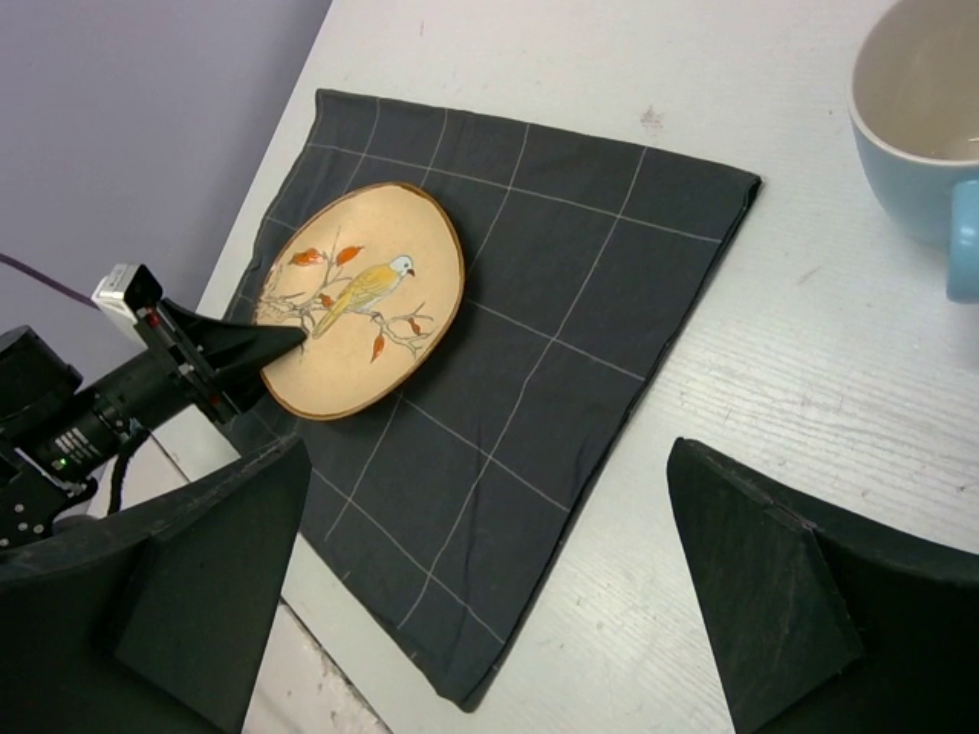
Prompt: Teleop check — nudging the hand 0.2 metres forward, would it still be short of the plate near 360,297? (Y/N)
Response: Y

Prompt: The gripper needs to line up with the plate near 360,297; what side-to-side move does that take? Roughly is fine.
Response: 10 centimetres to the left

